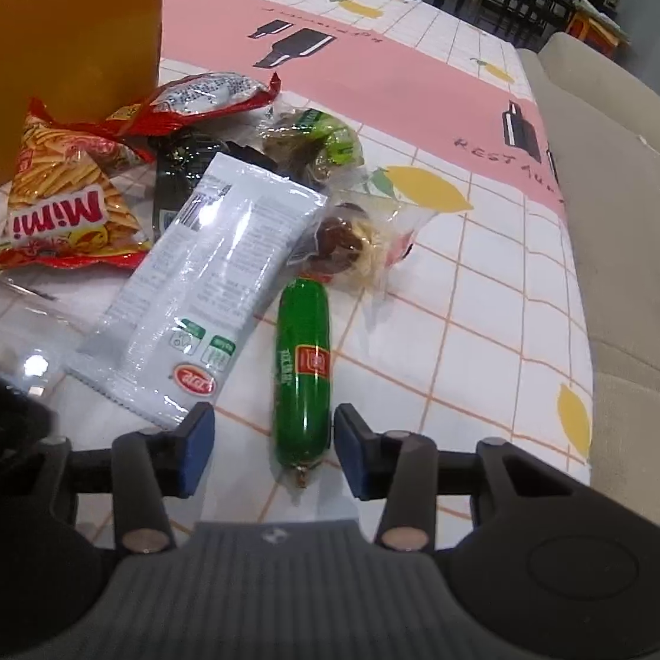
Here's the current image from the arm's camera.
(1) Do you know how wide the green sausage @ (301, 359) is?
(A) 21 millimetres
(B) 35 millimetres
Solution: A
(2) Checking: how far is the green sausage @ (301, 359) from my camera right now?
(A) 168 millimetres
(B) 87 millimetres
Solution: A
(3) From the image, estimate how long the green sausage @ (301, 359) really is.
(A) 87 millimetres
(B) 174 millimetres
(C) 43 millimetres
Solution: A
